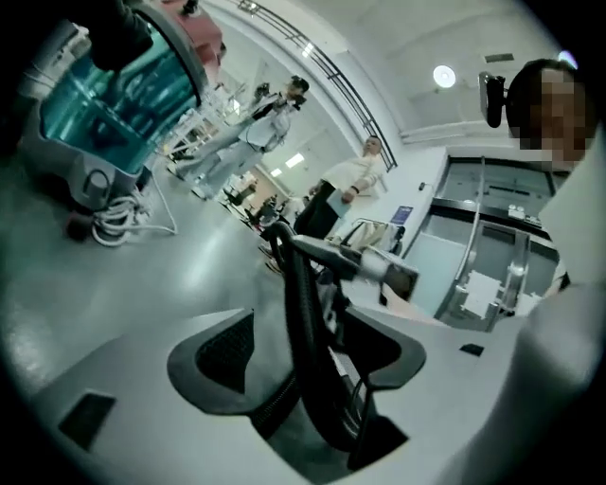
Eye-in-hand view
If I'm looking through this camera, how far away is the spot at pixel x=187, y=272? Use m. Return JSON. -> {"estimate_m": 0.29}
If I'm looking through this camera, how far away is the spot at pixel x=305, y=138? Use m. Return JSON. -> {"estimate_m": 3.10}
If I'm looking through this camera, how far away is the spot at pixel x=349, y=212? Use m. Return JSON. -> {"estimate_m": 3.46}
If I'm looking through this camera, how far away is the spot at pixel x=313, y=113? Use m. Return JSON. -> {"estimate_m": 2.20}
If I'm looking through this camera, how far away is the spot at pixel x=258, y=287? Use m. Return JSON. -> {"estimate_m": 0.56}
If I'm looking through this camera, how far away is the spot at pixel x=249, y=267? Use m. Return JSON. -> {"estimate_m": 0.68}
